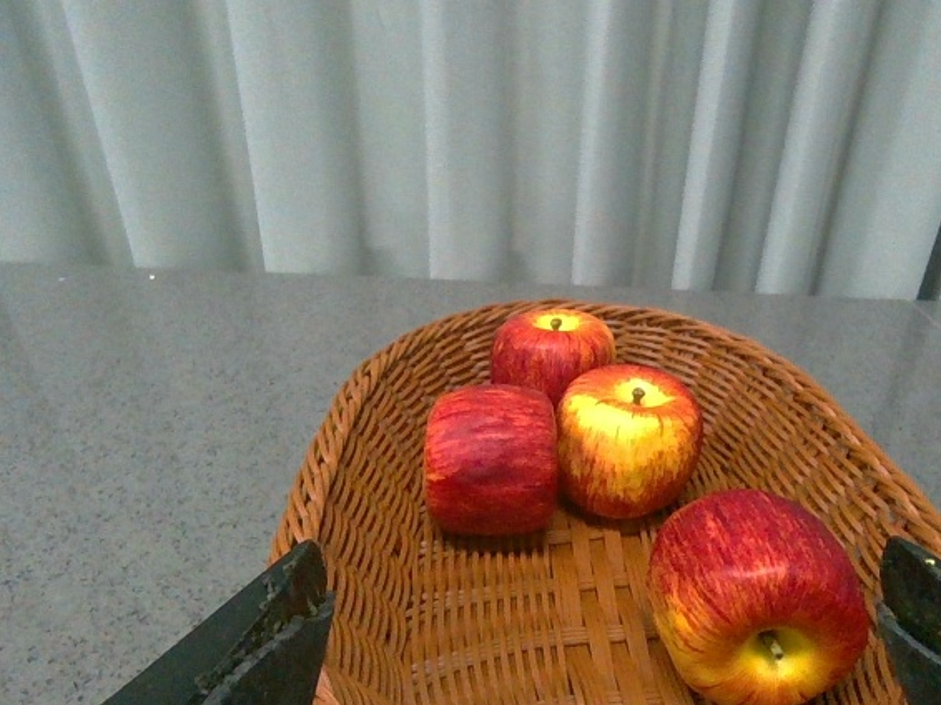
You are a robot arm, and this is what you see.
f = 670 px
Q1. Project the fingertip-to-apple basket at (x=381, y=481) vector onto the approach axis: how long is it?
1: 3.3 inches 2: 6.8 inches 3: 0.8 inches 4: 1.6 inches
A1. 2: 6.8 inches

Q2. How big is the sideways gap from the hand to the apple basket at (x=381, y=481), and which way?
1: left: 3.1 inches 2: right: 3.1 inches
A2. 1: left: 3.1 inches

